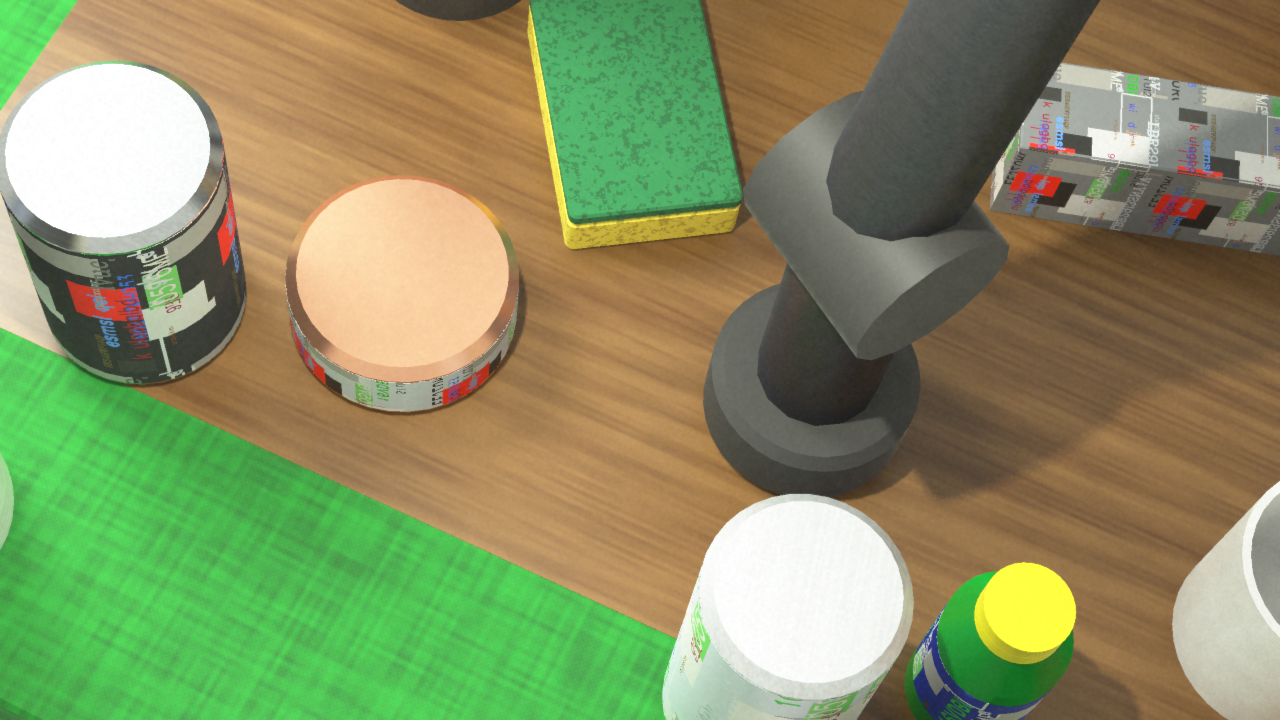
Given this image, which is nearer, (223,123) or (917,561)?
(917,561)

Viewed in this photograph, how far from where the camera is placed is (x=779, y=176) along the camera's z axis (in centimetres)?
66.9

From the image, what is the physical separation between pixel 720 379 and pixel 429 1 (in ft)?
0.68

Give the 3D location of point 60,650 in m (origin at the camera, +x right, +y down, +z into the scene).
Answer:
(-0.201, 0.101, 0.749)

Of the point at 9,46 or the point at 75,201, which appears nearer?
the point at 75,201

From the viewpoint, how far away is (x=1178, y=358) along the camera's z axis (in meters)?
0.84

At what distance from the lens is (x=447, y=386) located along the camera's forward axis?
78.2 centimetres

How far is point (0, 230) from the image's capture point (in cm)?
81.5

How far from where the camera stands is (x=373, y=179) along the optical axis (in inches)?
31.58

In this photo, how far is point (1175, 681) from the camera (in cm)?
78.0

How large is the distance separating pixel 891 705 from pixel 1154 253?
0.22m

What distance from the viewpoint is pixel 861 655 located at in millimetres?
645

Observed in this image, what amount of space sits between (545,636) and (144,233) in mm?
201

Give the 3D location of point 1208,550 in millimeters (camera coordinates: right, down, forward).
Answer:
(212, 71, 803)

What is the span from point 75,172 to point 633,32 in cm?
24.0

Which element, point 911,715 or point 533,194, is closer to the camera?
point 911,715

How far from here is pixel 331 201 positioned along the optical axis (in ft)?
2.60

